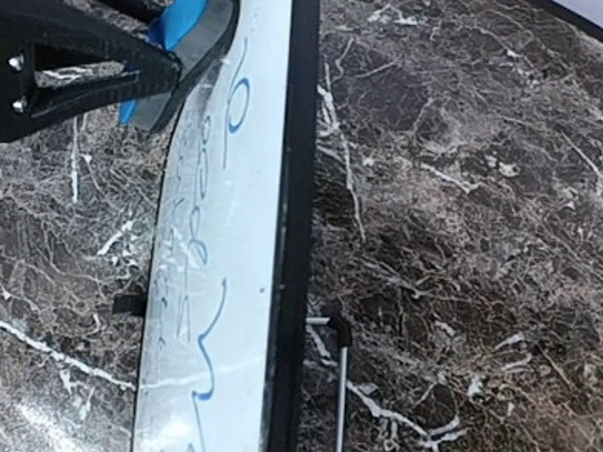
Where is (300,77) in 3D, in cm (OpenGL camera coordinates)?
(0.0, 3.0, -10.3)

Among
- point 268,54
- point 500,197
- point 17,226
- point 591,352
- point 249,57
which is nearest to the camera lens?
point 268,54

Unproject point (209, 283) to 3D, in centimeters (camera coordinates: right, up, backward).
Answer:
(-2.6, -1.6, -14.6)

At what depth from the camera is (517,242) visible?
1.205 ft

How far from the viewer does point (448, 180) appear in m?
0.387

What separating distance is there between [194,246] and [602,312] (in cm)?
31.2

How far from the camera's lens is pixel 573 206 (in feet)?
1.213

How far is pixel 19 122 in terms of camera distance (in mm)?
185

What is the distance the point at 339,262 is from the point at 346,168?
0.239 ft

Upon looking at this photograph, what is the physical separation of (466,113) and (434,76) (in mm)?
42

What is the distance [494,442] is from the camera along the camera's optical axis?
12.89 inches

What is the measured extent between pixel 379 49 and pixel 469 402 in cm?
28.8

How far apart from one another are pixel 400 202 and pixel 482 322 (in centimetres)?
10.6

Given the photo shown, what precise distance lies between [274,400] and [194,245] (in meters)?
0.101

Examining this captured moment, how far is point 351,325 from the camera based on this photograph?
14.29 inches

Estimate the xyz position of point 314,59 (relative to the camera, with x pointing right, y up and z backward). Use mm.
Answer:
(3, 34, -105)

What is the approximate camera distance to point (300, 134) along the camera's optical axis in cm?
9.8

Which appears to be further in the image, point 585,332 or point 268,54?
point 585,332

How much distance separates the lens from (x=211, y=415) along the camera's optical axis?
120 mm

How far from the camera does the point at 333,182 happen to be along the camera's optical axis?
0.397 metres

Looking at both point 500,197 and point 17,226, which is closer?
point 500,197

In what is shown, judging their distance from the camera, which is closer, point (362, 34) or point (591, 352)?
point (591, 352)

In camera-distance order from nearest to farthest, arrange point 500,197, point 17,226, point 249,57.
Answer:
point 249,57 < point 500,197 < point 17,226
